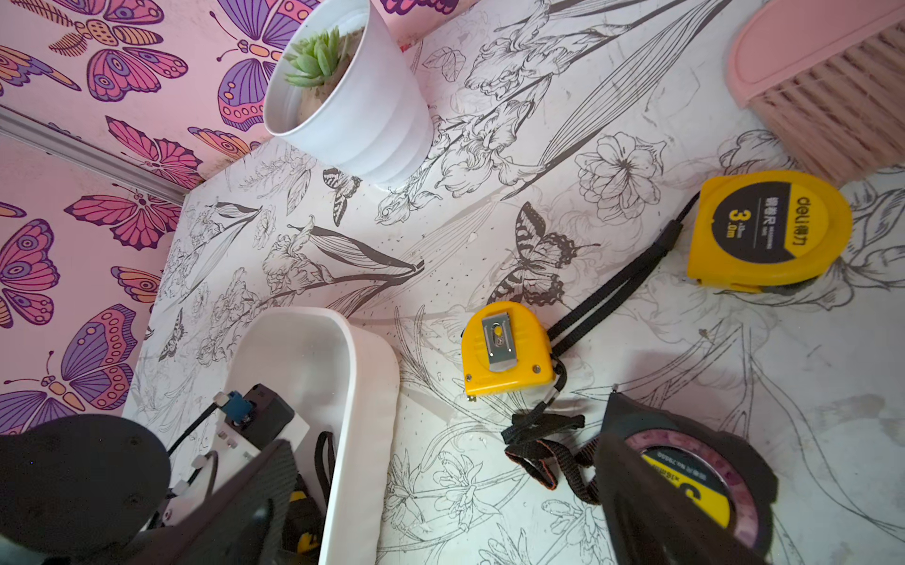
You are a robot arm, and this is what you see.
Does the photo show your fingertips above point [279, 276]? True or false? false
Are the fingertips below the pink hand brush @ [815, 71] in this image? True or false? true
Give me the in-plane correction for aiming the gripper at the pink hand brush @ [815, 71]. 0.199 metres right, 0.104 metres up
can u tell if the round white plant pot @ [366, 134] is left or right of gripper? left
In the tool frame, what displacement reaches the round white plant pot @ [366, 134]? 0.066 metres left, 0.069 metres up, 0.217 metres forward
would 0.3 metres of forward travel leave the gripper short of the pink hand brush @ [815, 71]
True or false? false
